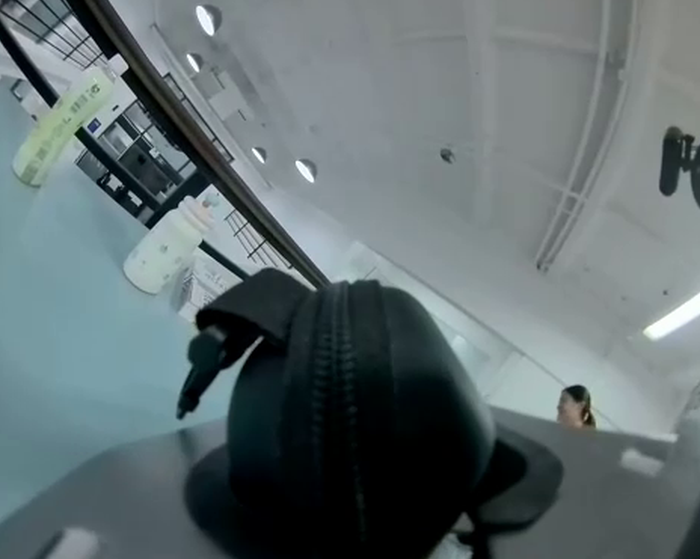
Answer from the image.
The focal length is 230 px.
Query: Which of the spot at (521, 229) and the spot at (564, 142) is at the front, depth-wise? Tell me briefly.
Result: Closer: the spot at (564, 142)
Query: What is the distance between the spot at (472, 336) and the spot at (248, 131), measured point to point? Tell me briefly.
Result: Around 769 centimeters, point to point.
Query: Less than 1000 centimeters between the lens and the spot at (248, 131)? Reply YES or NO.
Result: YES.
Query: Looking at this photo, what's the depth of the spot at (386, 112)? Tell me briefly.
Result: That's 312 centimeters.
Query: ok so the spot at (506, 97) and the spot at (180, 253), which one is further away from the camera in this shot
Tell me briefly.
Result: The spot at (506, 97) is further.
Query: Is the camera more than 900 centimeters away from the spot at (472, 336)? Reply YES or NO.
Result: NO.
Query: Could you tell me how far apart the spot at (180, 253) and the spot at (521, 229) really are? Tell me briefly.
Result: It's about 388 centimeters.
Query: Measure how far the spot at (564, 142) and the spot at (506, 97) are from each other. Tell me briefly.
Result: I'd say 79 centimeters.
